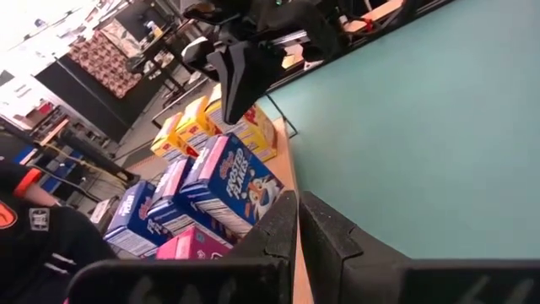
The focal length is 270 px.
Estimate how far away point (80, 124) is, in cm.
464.1
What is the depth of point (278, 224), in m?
0.07
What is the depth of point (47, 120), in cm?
427.9
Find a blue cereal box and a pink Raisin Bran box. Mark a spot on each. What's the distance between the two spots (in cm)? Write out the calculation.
Blue cereal box: at (233, 188), depth: about 27.0 cm
Pink Raisin Bran box: at (194, 245), depth: about 20.5 cm
Gap across the image: about 4.0 cm
Depth gap = 27.0 - 20.5 = 6.5 cm
Straight-line distance = sqrt(gap across the image^2 + depth gap^2) = sqrt(4.0^2 + 6.5^2) = 7.6 cm
